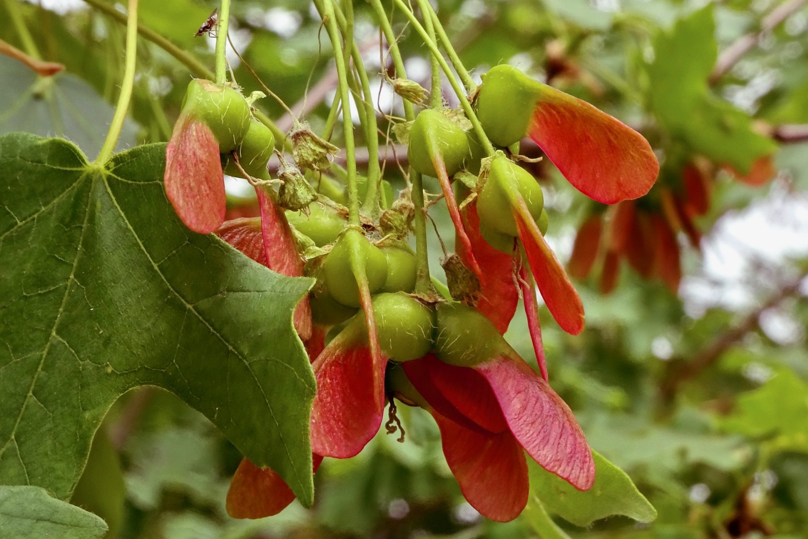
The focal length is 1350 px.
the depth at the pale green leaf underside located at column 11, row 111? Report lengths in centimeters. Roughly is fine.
21

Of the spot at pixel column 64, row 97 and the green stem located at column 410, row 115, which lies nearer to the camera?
green stem located at column 410, row 115

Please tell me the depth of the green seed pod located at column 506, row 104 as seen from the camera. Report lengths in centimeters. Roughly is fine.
15

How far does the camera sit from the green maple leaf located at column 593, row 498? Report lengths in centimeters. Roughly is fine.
16

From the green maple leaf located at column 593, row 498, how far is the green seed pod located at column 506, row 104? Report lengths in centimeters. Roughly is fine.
5

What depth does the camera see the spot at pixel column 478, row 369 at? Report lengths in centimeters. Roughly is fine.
15

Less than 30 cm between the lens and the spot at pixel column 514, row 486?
yes

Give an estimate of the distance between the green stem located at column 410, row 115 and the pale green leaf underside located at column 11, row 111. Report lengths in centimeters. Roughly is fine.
8

